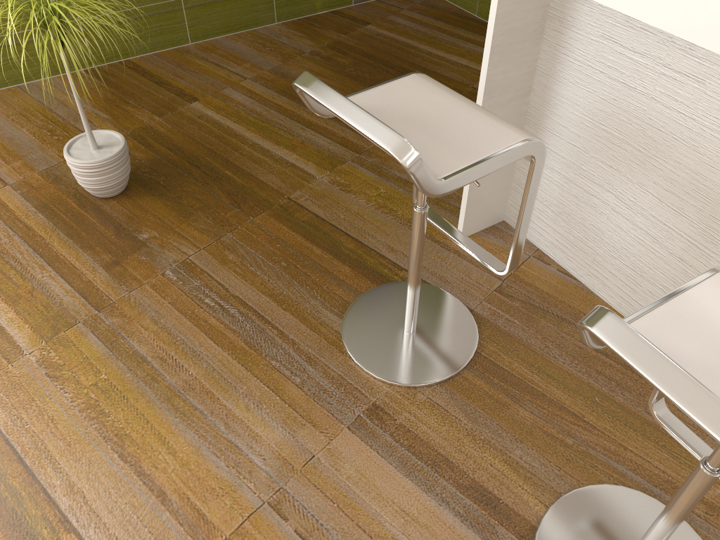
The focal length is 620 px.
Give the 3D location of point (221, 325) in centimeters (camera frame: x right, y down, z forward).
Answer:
(-43, 17, 194)

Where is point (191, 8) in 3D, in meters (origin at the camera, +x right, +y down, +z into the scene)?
(-0.89, -1.38, 3.29)

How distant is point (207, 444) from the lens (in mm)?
1646

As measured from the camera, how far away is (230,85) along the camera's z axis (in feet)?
10.1

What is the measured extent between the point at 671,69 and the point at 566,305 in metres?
0.78

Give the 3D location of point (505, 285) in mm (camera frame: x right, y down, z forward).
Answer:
(486, 53, 2076)

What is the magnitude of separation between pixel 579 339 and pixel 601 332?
1.14 m

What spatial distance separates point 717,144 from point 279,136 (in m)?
1.75

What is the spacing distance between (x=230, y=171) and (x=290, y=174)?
0.25 meters

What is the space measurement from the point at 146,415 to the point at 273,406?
0.35m

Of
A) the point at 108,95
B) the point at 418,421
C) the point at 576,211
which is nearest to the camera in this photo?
the point at 418,421

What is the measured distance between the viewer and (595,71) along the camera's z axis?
1.73m

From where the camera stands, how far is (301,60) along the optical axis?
327 centimetres

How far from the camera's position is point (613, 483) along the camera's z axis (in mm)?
1572

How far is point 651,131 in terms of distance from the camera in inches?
64.8

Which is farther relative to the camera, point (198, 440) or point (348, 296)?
point (348, 296)

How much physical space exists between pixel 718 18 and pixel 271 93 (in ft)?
7.09

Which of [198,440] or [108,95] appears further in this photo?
[108,95]

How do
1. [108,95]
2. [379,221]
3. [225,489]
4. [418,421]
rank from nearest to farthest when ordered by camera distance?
[225,489] → [418,421] → [379,221] → [108,95]

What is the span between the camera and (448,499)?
1.54 metres

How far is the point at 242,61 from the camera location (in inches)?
128

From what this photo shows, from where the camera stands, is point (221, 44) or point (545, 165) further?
point (221, 44)

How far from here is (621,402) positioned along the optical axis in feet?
5.73
